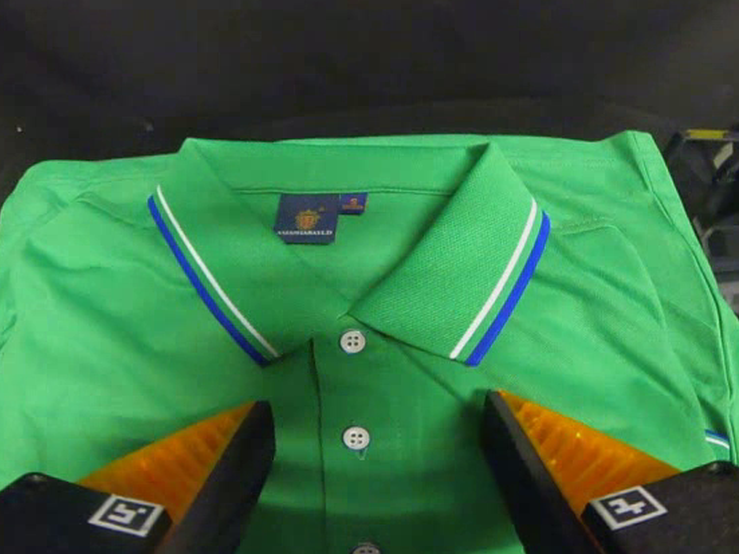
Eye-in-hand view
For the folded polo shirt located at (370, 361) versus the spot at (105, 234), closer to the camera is the folded polo shirt located at (370, 361).
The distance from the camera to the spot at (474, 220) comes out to 202 mm.
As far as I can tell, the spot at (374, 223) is 230 mm from the camera.
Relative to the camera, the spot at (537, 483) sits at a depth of 97 mm.
